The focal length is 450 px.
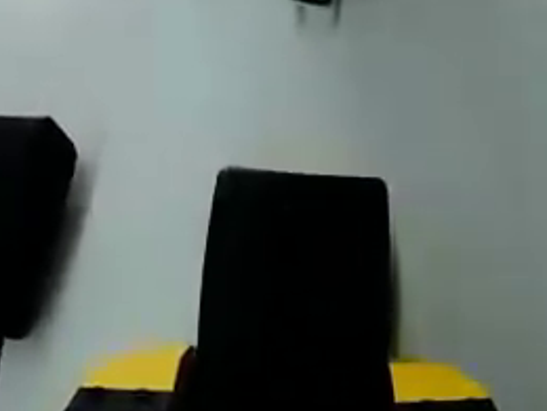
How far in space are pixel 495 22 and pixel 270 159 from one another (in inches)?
5.68

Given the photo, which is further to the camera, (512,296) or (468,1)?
(468,1)

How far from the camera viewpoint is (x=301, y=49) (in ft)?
0.60

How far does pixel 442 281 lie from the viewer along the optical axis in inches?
5.54

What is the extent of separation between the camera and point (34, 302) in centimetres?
13.3

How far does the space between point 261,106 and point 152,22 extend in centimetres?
7.4

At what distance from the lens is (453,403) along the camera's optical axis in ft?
0.27

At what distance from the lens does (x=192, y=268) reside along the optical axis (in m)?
0.14

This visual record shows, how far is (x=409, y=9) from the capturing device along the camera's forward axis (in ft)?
0.65

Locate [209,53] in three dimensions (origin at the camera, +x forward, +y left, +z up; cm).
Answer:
(18.3, 2.8, 6.5)

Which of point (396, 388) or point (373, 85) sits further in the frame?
point (373, 85)

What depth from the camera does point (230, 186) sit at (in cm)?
11.5

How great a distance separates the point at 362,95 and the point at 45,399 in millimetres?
162

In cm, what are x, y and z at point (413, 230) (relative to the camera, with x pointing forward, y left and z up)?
(14.9, -4.8, -1.0)

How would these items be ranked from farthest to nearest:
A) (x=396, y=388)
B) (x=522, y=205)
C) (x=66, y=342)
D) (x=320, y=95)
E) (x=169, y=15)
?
(x=169, y=15)
(x=320, y=95)
(x=522, y=205)
(x=66, y=342)
(x=396, y=388)

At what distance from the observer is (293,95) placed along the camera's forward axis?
17.3 cm

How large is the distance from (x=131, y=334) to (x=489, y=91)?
0.564ft

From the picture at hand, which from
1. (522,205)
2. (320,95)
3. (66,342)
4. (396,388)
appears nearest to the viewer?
(396,388)

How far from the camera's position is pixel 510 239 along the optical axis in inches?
5.77

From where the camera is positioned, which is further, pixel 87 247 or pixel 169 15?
pixel 169 15

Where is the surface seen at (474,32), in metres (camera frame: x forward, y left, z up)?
(0.192, -0.100, 0.083)

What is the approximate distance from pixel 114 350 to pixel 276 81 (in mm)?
119

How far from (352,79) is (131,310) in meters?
0.12
